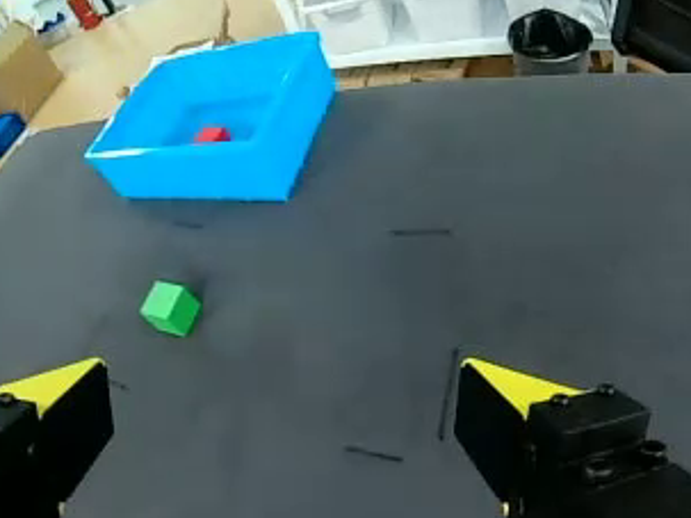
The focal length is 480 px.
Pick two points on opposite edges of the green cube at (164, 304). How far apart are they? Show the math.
Actual span ≈ 4.7 cm
Opposite edges: (145, 294), (198, 321)
Apparent span = √((198 − 145)² + (321 − 294)²) = 59 px
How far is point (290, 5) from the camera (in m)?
1.60
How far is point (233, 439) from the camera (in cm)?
28.6
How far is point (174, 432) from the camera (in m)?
0.30
